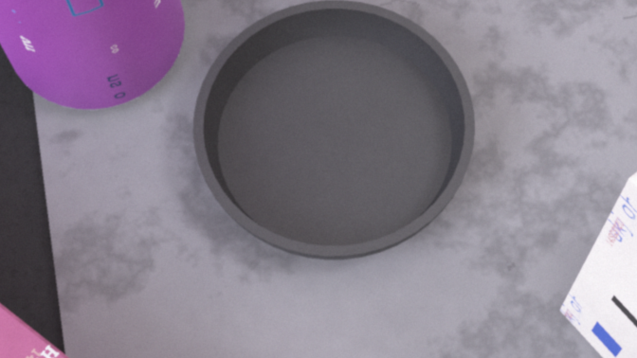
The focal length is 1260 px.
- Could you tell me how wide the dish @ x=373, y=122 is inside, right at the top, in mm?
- ~74 mm
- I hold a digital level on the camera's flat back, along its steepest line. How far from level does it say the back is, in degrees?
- ~22°
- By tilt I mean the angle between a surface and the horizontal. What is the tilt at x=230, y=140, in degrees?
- ~0°
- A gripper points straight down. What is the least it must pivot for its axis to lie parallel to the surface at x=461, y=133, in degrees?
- ~13°
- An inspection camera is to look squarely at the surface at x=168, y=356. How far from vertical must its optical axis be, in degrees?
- ~0°
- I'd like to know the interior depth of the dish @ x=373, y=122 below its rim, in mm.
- ~11 mm
